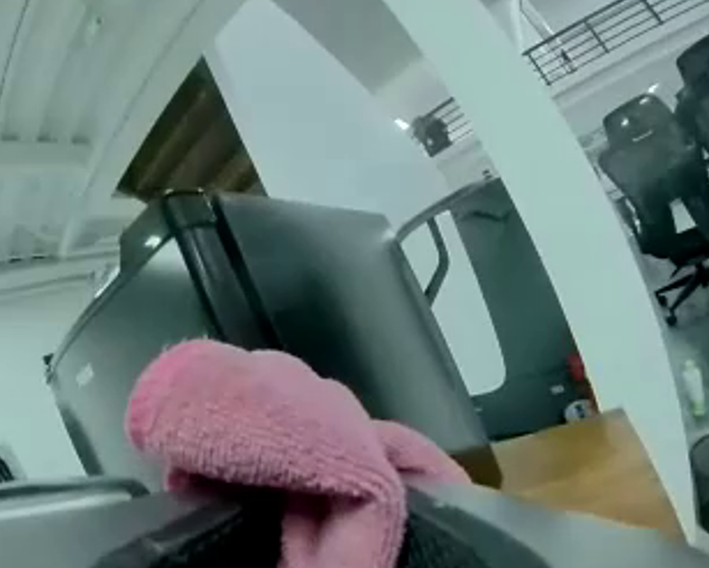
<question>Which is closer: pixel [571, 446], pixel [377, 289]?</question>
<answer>pixel [377, 289]</answer>
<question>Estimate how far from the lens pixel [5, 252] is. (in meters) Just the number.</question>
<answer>2.31</answer>
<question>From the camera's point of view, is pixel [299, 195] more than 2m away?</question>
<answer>no</answer>
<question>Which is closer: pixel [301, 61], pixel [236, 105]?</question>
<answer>pixel [236, 105]</answer>
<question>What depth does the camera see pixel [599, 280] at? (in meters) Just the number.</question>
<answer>0.82</answer>
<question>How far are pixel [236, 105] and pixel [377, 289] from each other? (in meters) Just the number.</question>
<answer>1.58</answer>
